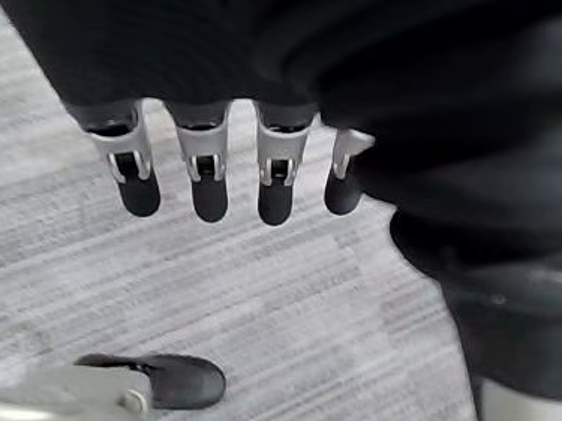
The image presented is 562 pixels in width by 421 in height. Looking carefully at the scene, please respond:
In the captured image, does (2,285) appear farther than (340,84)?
Yes

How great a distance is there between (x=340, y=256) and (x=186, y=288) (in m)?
0.222

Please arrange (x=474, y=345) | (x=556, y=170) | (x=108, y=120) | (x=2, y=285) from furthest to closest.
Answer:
(x=2, y=285) → (x=108, y=120) → (x=474, y=345) → (x=556, y=170)

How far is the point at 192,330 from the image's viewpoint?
0.590m

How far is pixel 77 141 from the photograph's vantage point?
625mm

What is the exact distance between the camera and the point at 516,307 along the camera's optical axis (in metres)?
0.066

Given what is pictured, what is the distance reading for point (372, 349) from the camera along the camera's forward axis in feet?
2.090

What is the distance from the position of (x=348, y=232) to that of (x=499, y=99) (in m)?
0.629

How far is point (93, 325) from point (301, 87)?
0.570 meters

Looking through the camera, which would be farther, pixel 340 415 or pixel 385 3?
pixel 340 415

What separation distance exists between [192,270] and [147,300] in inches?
2.75

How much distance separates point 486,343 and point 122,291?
1.860 ft

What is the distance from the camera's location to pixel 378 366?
63.3cm

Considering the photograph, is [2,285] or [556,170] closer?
[556,170]

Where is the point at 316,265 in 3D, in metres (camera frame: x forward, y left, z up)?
(0.651, -0.050, -0.080)

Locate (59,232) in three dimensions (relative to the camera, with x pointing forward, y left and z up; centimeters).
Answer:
(58.8, 28.3, -3.0)

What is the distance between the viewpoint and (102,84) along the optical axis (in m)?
0.094

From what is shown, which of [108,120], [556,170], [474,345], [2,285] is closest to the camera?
[556,170]

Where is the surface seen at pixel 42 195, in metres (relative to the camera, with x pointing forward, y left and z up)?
(0.596, 0.306, 0.017)

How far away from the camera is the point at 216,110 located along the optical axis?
0.131 m

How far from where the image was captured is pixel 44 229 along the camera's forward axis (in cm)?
58.5

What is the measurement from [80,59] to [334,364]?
594mm

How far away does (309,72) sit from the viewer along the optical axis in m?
0.069
